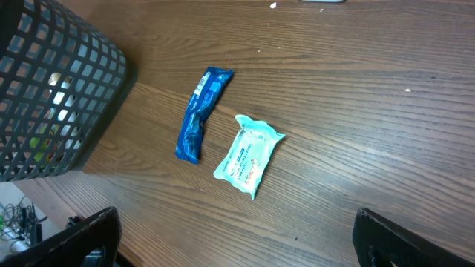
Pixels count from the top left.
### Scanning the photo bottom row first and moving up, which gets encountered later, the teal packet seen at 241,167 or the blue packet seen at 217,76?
the blue packet

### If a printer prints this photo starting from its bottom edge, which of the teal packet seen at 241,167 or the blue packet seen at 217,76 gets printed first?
the teal packet

